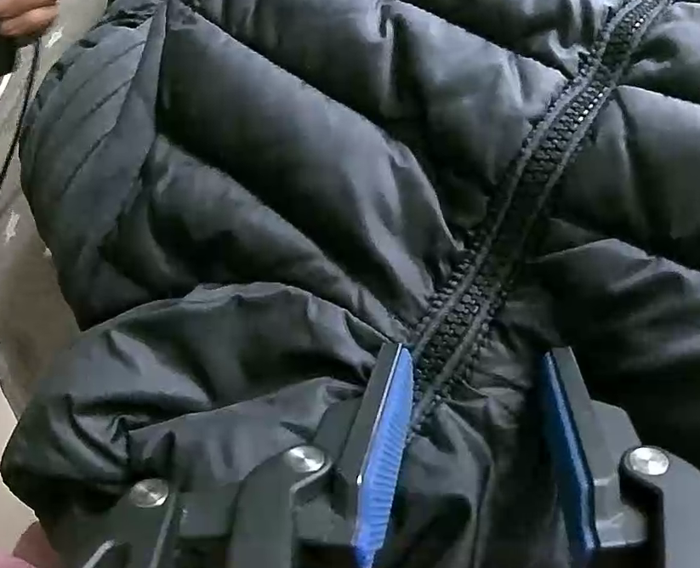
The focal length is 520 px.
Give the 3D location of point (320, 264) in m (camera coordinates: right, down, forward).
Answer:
(-0.008, -0.005, 0.146)

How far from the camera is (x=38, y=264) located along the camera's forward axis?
0.799ft

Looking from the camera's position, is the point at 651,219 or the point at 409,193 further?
the point at 409,193

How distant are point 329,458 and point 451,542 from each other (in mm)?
48

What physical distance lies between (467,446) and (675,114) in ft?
0.32

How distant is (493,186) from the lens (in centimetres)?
13.0

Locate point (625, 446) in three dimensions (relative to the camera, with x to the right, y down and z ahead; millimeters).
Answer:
(44, 29, 76)

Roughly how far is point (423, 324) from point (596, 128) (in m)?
0.07

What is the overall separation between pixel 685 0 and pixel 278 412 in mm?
172

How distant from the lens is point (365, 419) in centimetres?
9.4

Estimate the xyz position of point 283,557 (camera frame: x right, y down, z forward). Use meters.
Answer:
(-0.011, 0.037, 0.064)

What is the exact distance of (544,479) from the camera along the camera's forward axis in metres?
0.11

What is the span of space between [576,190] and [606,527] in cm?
8.4

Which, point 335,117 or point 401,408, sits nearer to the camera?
point 401,408

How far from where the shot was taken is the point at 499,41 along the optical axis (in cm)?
13.9

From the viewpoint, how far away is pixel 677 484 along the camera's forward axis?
0.06 meters

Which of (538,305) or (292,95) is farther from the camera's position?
(292,95)

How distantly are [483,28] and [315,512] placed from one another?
0.14m

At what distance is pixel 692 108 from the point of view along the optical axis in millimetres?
105

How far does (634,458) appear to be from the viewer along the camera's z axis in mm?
70

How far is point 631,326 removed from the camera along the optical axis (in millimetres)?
108
